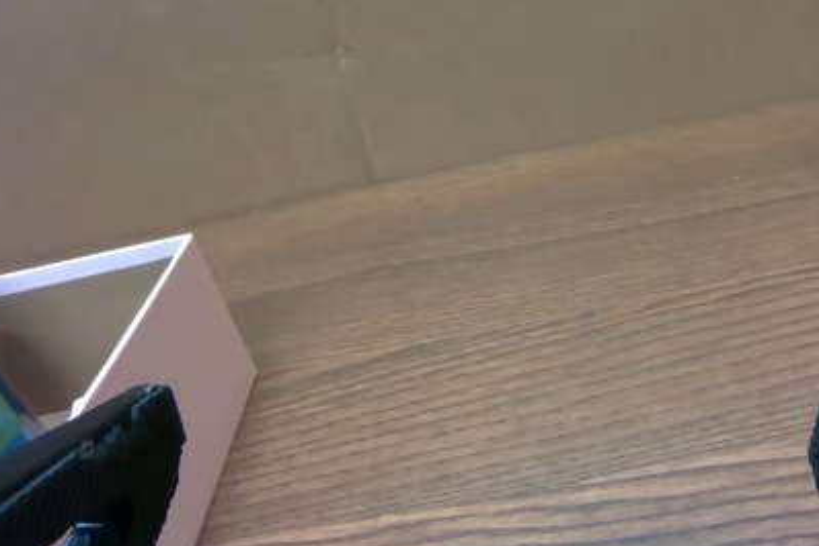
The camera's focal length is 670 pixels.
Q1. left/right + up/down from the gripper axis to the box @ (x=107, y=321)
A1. left 22.8 centimetres, down 16.8 centimetres

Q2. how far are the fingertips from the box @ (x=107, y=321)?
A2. 37.9 centimetres

